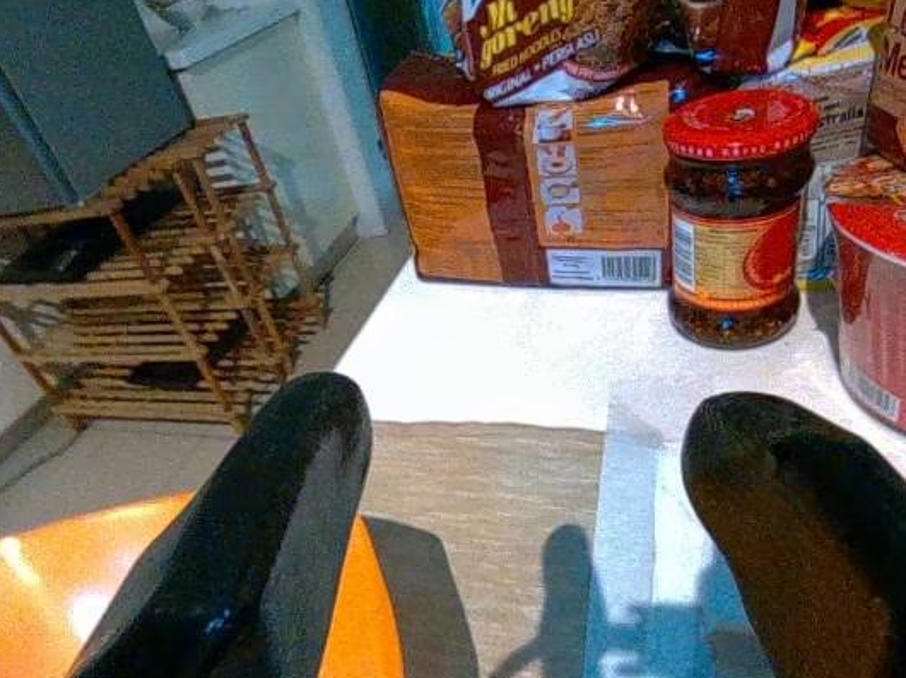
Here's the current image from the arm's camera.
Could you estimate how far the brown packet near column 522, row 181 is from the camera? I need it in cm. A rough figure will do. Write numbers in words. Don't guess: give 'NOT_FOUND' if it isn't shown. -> Thirty-six centimetres
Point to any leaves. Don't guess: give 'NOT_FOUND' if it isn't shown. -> NOT_FOUND
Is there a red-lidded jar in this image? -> Yes
